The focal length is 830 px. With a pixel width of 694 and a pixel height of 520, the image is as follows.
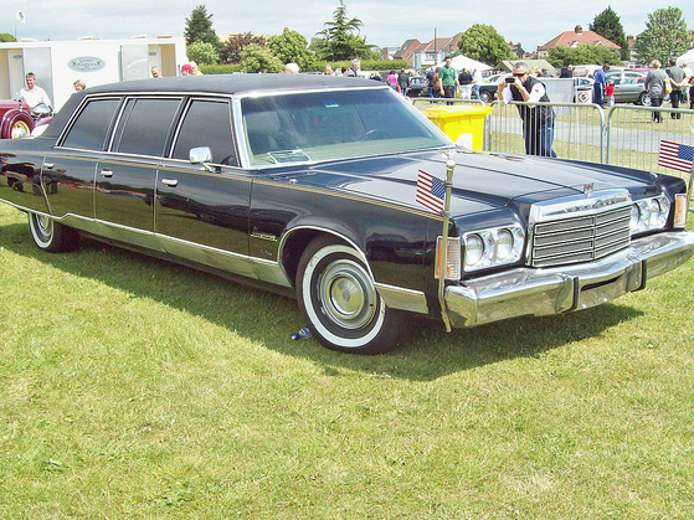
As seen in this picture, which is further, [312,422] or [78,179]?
[78,179]

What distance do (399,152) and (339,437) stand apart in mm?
2530

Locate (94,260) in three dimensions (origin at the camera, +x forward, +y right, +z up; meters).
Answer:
(7.72, -2.33, 0.00)

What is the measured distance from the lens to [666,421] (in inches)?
156

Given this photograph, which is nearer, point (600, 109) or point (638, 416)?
point (638, 416)

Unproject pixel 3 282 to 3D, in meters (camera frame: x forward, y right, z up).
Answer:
(6.96, -2.88, -0.19)

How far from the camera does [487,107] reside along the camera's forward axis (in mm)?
10613

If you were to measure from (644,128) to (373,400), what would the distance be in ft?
23.0

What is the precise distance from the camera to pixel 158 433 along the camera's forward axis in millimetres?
4038

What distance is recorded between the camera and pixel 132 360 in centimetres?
502

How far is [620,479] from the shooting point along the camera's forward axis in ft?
11.3

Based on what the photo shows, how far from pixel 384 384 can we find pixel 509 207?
1161 millimetres

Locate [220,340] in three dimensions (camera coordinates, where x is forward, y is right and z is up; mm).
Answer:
(5325, -809, -516)

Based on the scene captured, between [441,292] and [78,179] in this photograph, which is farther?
[78,179]

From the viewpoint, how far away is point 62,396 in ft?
14.8

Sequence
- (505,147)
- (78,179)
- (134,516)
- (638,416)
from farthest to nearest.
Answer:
(505,147)
(78,179)
(638,416)
(134,516)

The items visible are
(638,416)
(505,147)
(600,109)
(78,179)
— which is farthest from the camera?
(505,147)

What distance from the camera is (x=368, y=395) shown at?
439 cm

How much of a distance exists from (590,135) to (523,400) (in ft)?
22.1

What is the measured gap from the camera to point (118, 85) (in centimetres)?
711

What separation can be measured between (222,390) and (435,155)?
2244 mm

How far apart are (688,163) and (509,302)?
332 centimetres

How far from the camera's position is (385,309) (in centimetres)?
475
